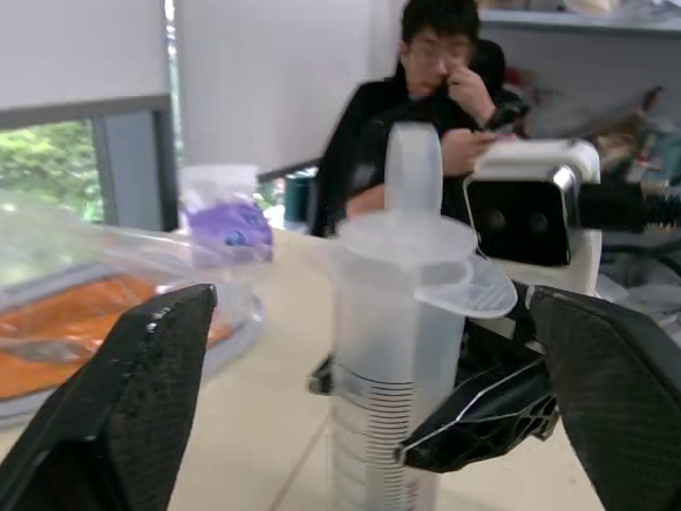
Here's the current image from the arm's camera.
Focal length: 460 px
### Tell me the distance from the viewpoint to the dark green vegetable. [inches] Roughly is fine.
I can't tell, because I don't see any dark green vegetable.

### Tell me how far into the scene the surface at (576, 301) sits, measured from the camera. [inches] Roughly is fine.
About 3 in from the camera.

### how far the surface at (87, 116) from the surface at (89, 381)
[inches] Roughly is fine.
They're about 31 in apart.

### Point to the upright syringe, then give the depth in inches.
(393, 370), 5 in

